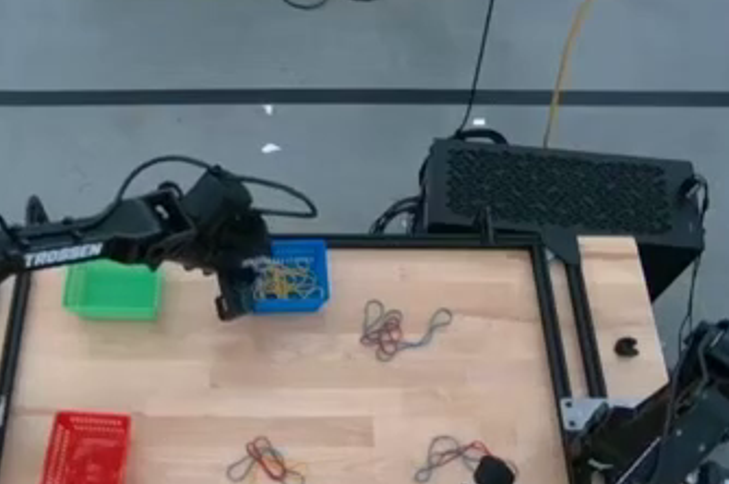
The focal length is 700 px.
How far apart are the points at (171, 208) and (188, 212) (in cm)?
2.3
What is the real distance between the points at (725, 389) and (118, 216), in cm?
66.4
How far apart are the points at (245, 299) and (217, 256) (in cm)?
7.2
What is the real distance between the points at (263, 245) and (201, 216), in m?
0.099
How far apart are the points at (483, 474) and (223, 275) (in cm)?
42.8
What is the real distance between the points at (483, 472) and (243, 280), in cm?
39.9
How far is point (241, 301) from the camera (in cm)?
93.9
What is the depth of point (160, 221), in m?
0.817
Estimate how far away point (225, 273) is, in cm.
96.3
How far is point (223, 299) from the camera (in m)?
0.955
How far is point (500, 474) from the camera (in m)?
0.792
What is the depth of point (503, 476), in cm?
79.8
